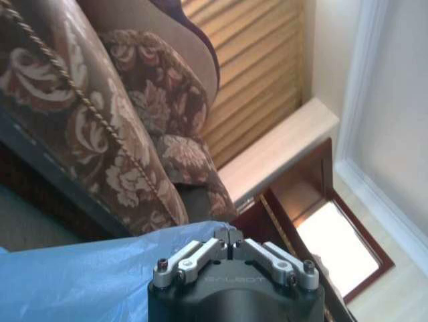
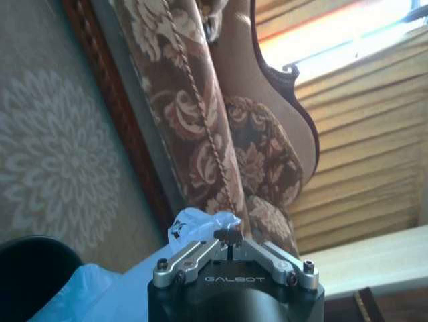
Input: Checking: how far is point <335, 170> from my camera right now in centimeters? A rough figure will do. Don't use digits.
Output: two hundred seventy-three centimetres
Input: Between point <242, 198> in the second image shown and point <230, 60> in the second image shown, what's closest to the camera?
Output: point <242, 198> in the second image shown
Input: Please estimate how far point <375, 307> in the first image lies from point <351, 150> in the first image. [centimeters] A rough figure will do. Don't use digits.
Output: one hundred fifty-five centimetres
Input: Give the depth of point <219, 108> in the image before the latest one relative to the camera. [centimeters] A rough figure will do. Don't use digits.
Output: three hundred six centimetres
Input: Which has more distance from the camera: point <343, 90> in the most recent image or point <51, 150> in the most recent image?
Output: point <343, 90> in the most recent image
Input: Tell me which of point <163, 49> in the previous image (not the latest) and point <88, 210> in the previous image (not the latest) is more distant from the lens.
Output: point <163, 49> in the previous image (not the latest)
